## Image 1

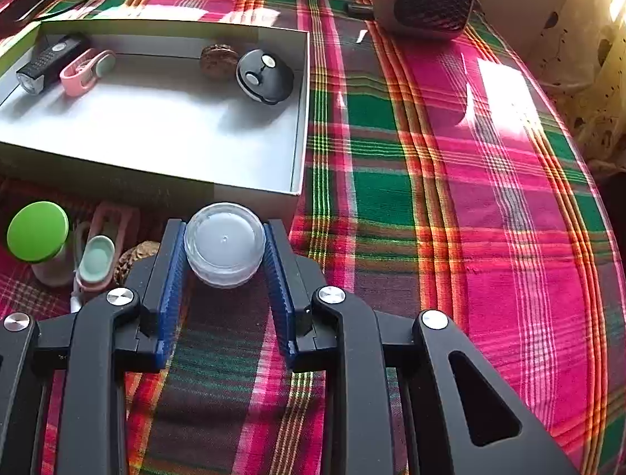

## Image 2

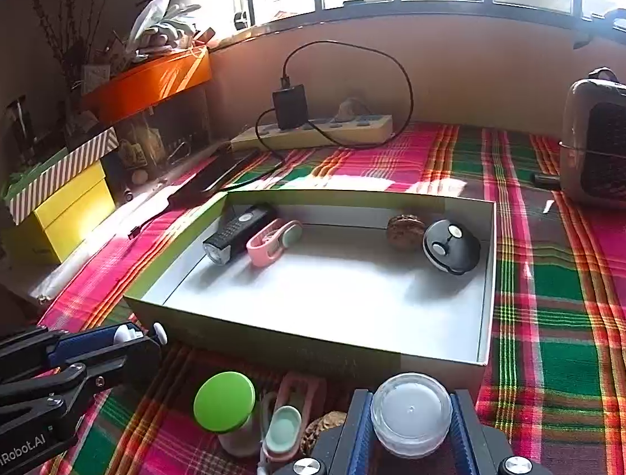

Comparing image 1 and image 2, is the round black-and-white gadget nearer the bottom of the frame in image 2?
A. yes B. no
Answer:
A
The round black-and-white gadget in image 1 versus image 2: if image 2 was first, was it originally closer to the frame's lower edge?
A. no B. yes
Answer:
B
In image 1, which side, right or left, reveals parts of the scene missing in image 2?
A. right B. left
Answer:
A
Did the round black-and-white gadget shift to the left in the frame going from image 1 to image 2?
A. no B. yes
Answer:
A
